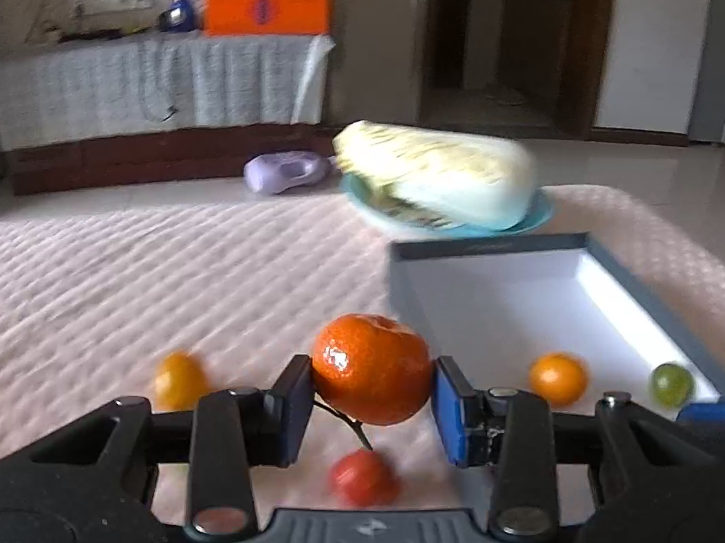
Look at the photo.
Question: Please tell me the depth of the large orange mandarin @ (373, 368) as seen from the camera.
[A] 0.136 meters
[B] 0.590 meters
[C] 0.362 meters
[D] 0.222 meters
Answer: [A] 0.136 meters

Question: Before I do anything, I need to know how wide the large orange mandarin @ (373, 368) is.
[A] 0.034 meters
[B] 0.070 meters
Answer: [A] 0.034 meters

